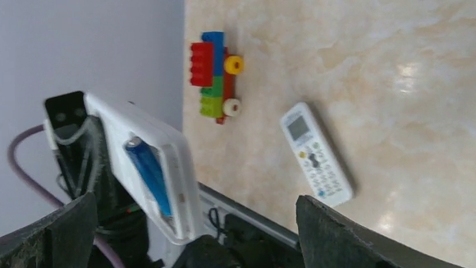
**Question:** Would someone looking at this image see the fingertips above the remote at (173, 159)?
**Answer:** No.

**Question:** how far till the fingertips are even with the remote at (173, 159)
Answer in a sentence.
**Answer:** Only counting the approach direction, the remote at (173, 159) is forward of the fingertip plane by 1.1 cm.

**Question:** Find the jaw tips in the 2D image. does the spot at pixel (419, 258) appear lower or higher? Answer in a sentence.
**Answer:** In the 2D image, the spot at pixel (419, 258) appears lower than the jaw tips.

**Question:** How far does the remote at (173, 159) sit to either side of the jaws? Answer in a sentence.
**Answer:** The arm's lateral step to align the jaws with the remote at (173, 159) is 0.9 cm left.

